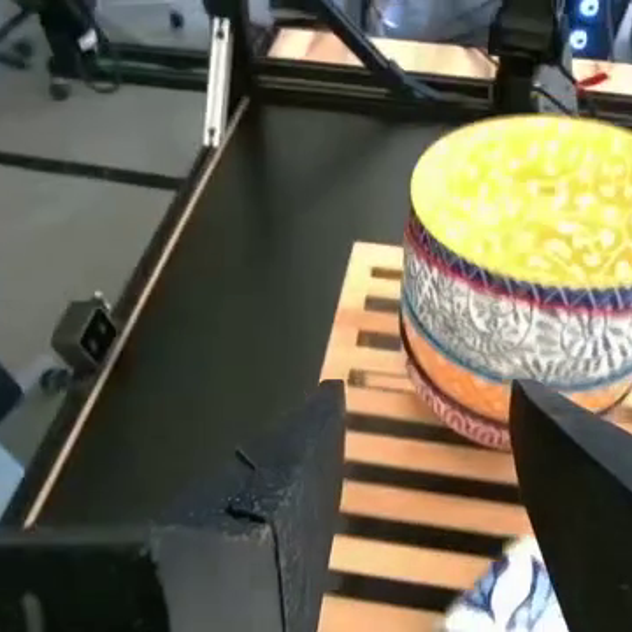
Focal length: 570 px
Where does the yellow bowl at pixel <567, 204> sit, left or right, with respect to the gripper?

right

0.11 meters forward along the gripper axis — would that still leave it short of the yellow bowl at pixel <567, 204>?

yes

